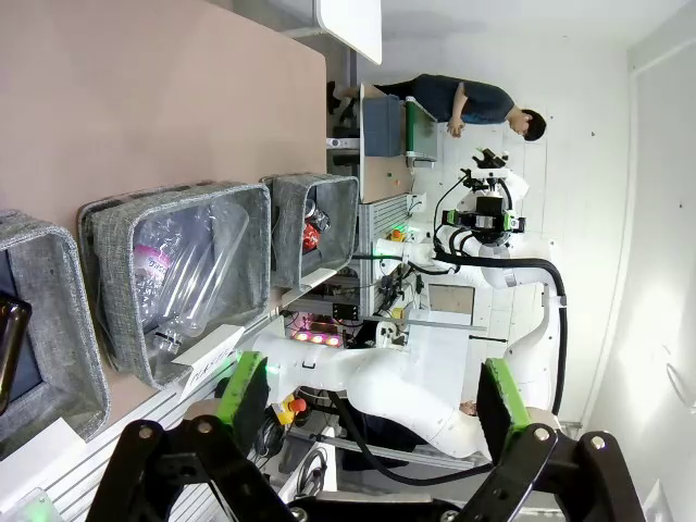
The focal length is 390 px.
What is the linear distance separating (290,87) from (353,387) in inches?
27.86

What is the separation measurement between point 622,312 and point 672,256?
3.199 ft

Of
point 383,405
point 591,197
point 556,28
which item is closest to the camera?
point 383,405

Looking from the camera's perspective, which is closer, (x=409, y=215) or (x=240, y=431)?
(x=240, y=431)

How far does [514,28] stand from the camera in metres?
2.558

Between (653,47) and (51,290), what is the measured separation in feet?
11.070

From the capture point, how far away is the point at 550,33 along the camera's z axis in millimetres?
2462

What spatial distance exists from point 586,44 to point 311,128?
296.4 centimetres

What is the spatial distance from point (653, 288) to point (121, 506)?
10.229ft

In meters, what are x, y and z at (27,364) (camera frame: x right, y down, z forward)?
(-0.347, 0.106, 0.317)

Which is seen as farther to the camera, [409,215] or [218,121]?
[409,215]

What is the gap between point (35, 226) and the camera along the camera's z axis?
0.258 meters

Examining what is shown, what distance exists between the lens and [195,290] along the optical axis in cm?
60.2

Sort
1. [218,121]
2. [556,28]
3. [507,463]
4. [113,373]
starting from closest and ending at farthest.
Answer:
[507,463] < [113,373] < [218,121] < [556,28]

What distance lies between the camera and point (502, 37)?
275.0 cm

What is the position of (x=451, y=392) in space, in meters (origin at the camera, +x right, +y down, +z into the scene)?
(0.563, 0.680, 2.023)

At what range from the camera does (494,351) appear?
3363 mm

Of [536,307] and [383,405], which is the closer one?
[383,405]

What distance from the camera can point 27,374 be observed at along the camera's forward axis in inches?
12.45

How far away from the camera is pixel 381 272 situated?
2.137 m

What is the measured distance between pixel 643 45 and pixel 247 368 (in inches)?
135.62

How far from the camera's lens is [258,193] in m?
0.598

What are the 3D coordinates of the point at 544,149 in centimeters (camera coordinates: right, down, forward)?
(165.7, -99.1, 295.5)
